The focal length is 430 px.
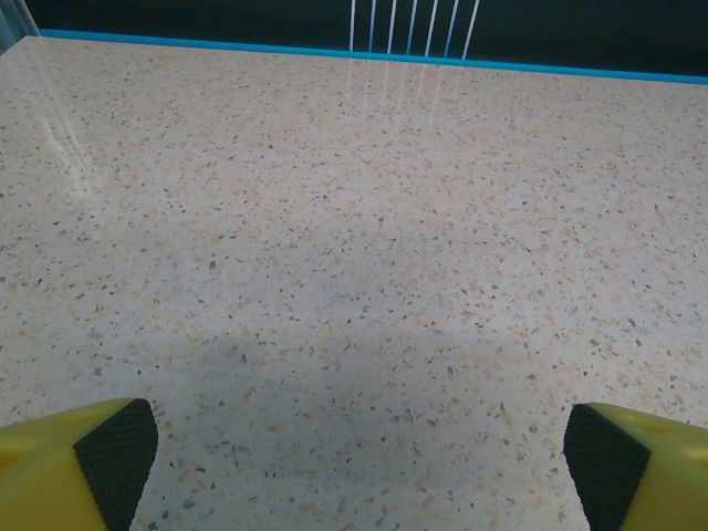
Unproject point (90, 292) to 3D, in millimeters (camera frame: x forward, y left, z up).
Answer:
(206, 127, -13)

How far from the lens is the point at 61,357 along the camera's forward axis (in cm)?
18.3

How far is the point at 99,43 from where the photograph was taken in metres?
0.382

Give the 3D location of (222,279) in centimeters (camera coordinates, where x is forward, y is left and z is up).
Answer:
(21.5, 6.5, -0.7)

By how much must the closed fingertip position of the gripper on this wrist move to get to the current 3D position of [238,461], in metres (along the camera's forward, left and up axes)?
(0.066, 0.044, -0.039)

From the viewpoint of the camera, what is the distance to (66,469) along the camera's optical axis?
0.068m

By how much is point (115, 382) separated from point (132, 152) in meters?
0.166

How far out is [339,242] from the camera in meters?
0.236

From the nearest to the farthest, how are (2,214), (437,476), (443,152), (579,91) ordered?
(437,476) < (2,214) < (443,152) < (579,91)

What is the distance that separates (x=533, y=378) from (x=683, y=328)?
8.9cm

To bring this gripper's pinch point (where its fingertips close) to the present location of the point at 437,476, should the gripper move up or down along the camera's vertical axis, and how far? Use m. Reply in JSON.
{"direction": "down", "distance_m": 0.045}

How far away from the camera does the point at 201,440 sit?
0.537ft

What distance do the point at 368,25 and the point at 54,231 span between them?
0.318 metres

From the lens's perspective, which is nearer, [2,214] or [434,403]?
[434,403]

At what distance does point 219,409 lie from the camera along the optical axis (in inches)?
6.76

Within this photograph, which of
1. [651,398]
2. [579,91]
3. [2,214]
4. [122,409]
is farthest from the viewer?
[579,91]

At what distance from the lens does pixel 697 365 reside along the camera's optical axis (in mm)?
197

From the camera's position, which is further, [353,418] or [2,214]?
[2,214]

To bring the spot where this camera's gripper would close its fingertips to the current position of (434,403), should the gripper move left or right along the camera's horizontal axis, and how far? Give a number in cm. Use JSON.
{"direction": "right", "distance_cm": 3.2}

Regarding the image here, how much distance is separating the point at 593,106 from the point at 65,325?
15.70 inches

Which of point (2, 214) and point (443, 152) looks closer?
point (2, 214)

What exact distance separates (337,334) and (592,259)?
5.91 inches

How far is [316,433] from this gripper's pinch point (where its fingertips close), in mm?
83

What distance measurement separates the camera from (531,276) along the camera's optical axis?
0.748 feet

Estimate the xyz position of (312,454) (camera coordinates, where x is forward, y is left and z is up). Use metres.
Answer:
(0.163, 0.016, -0.072)

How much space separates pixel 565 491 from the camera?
0.159 m

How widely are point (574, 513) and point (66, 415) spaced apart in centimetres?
16.5
